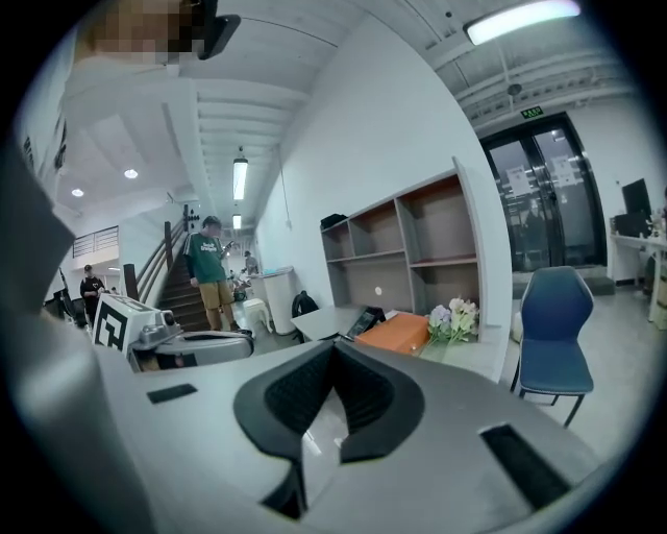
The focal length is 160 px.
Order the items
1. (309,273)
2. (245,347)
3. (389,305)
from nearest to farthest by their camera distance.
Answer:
(245,347) → (389,305) → (309,273)

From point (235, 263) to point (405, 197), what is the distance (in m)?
5.14

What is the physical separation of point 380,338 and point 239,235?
504.9 centimetres

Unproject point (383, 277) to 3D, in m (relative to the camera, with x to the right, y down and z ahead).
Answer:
(0.273, 0.091, 0.854)

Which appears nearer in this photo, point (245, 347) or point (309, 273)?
point (245, 347)

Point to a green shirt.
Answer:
(214, 273)

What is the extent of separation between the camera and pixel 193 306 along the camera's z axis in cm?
218.5

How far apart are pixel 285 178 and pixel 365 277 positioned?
1705 millimetres

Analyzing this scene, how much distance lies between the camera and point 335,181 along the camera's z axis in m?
1.05

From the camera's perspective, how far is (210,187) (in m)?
2.37

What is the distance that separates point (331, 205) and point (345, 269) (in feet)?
1.60

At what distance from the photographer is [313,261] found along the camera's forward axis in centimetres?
154.5

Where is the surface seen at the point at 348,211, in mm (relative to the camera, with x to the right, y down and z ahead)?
(92, -333, 991)

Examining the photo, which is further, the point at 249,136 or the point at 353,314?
the point at 249,136

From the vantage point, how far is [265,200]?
2916 mm

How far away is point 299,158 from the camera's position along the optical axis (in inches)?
56.49

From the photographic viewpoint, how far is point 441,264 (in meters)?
0.47

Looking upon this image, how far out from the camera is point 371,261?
2.970ft
